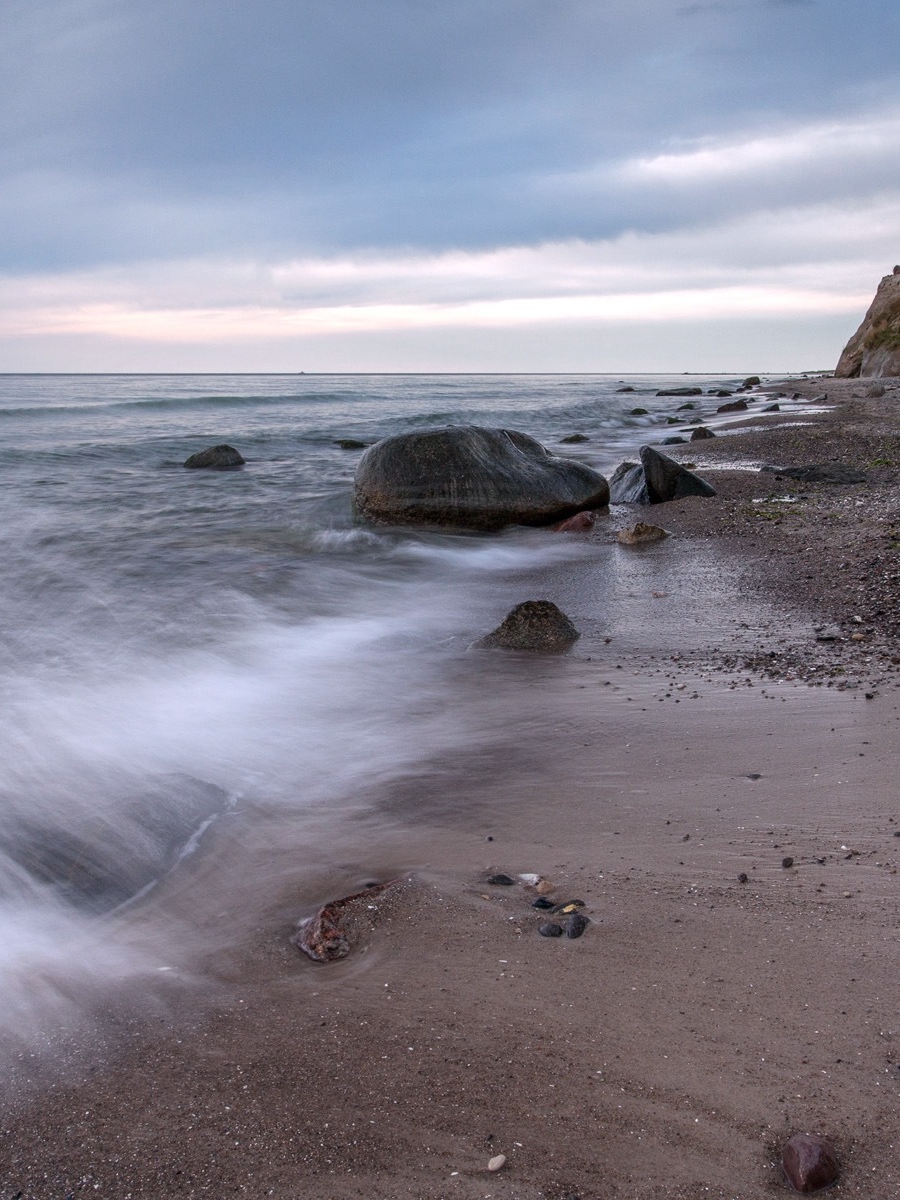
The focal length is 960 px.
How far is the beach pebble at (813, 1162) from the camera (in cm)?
172.1
